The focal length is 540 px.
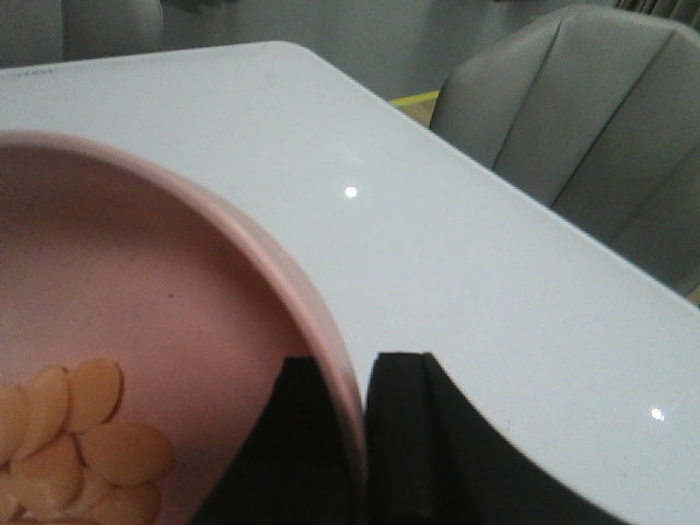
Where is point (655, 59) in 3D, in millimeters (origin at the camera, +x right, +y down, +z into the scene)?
(468, -289, 823)

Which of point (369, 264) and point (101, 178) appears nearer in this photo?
point (101, 178)

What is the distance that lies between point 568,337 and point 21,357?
44.3cm

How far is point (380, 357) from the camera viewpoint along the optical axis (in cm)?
11.8

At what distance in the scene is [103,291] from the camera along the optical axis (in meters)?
0.155

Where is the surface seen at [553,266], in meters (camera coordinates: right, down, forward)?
(0.216, 0.017, 0.563)

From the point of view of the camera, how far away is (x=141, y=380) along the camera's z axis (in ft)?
0.525

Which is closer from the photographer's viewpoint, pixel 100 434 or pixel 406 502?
pixel 406 502

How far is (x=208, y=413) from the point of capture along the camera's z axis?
158 millimetres

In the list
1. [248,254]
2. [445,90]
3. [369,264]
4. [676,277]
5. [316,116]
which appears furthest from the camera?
[445,90]

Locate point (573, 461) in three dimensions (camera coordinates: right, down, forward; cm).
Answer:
(16.1, 15.0, 38.7)

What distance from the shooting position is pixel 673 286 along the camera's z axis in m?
0.743

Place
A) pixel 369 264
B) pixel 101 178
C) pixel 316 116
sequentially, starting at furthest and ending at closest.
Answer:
pixel 316 116
pixel 369 264
pixel 101 178

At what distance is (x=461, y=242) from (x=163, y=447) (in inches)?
17.38

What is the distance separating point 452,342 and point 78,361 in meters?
0.336

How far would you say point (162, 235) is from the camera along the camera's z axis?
0.143 m

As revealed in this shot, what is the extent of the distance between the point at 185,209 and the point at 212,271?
0.071 feet

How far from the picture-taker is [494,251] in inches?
22.12

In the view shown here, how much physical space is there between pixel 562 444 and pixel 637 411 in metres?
0.087

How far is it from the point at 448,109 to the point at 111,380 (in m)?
0.818

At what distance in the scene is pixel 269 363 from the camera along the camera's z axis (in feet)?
0.488

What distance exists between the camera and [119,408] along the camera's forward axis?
0.161 meters

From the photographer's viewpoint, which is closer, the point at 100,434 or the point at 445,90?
the point at 100,434
